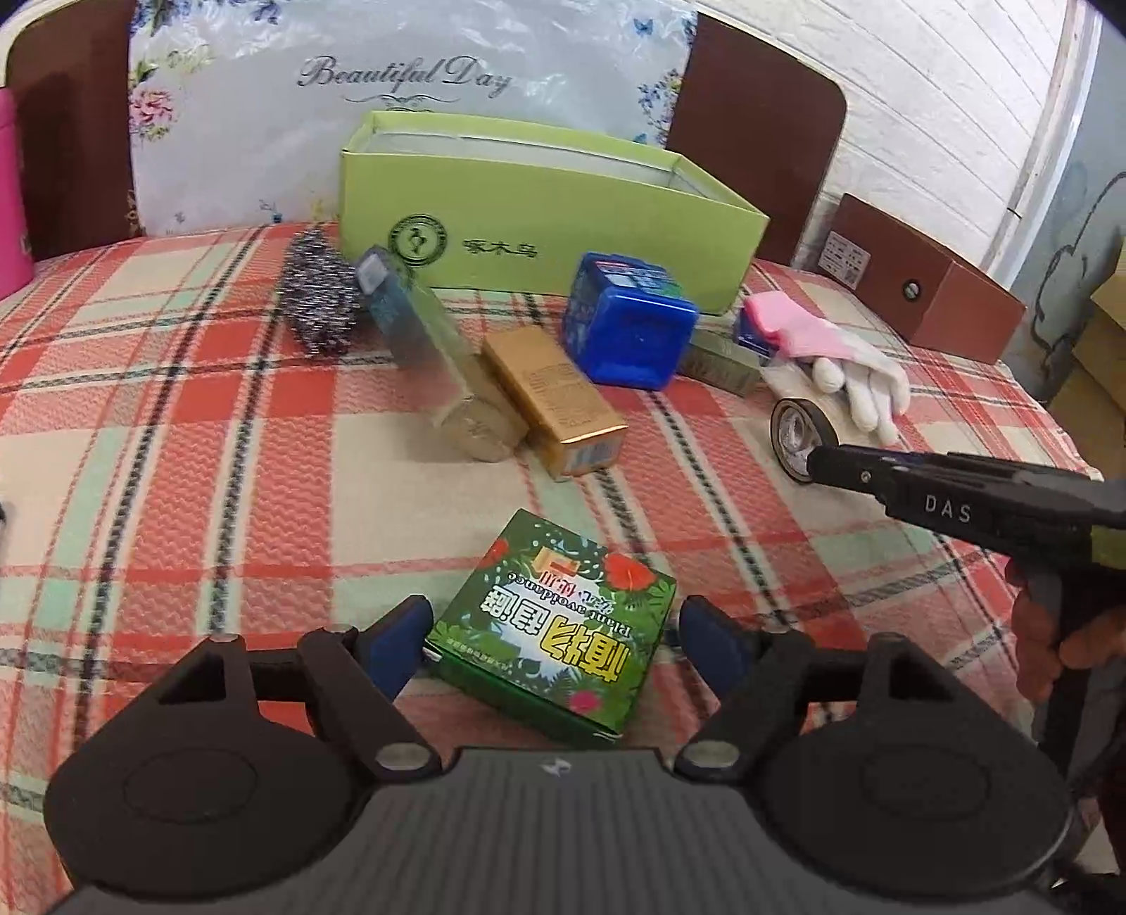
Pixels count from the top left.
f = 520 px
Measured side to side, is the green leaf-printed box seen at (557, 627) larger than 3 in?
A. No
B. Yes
A. No
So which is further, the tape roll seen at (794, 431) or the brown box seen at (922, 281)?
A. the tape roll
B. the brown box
B. the brown box
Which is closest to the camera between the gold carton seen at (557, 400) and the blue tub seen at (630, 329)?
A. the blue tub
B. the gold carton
B. the gold carton
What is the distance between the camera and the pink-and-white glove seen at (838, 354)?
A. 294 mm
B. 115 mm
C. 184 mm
A. 294 mm
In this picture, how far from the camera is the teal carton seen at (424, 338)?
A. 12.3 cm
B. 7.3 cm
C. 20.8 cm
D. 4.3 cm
C. 20.8 cm
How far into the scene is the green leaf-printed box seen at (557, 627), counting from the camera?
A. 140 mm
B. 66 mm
A. 140 mm
